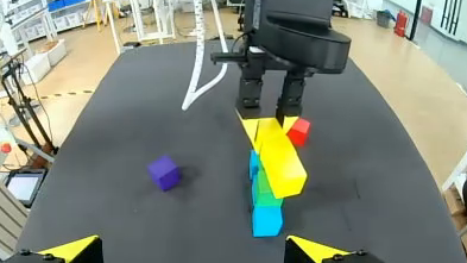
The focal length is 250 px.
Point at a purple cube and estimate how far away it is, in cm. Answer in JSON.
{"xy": [164, 171], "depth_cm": 32.9}
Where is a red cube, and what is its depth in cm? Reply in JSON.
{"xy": [298, 131], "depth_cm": 37.0}
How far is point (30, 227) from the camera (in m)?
0.30
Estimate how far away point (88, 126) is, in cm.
46.1
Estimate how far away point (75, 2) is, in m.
3.36
